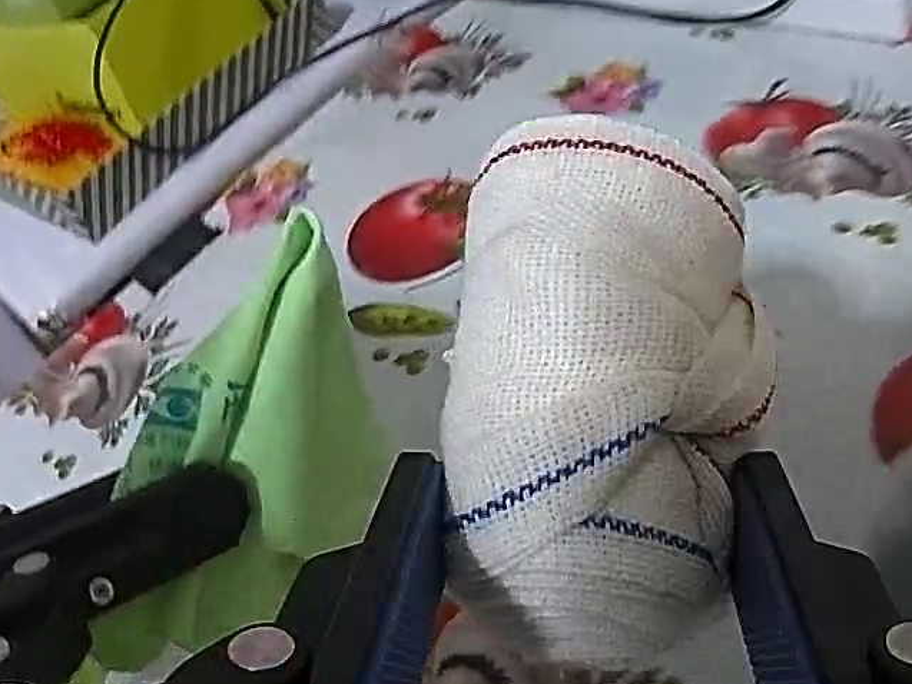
Q1. the white towel at pixel (610, 359), width
Reply in plain English.
A1. It's about 4.6 cm across.

Q2. How far does the green towel at pixel (268, 398) lie from the point of view of this shot? Reply in plain English.
A2. About 16.6 cm.

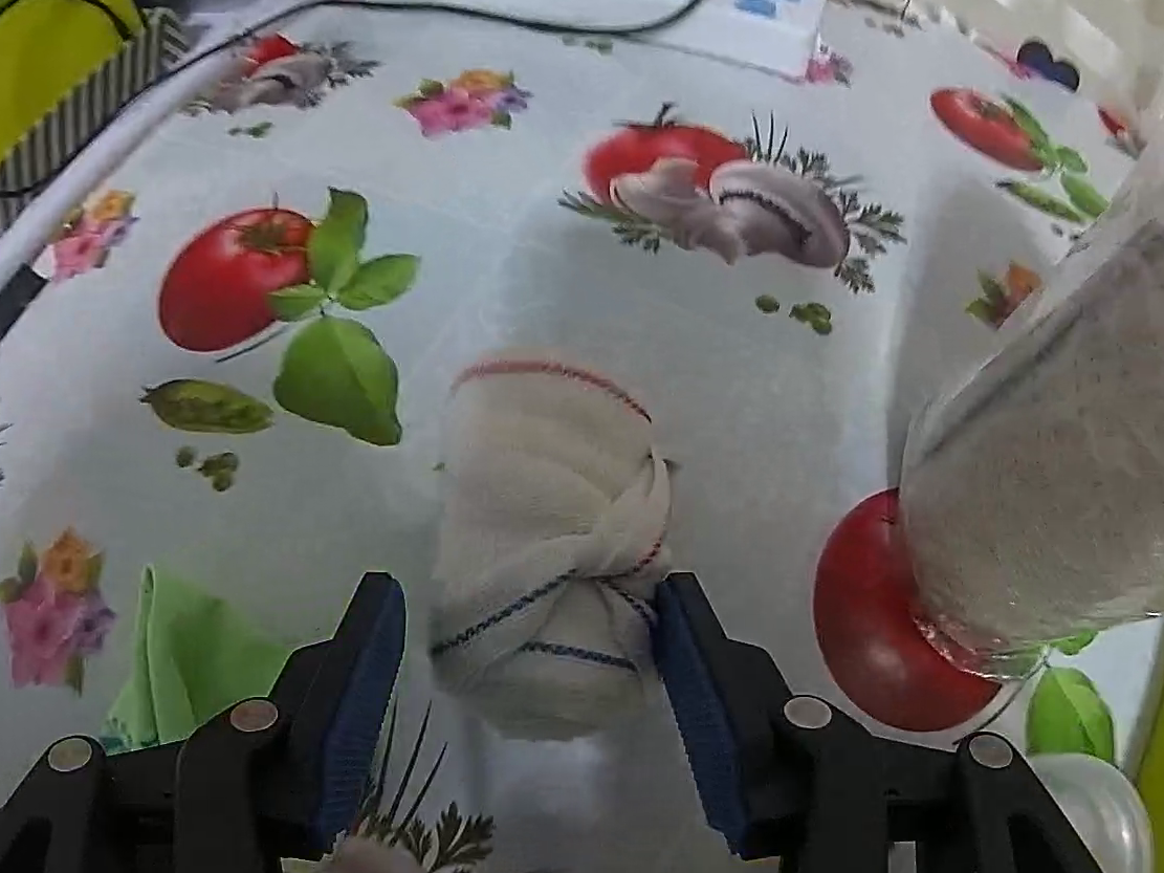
Q3. How far does the green towel at pixel (198, 659) lie from the point of view of this shot? Reply in plain English.
A3. About 13.0 cm.

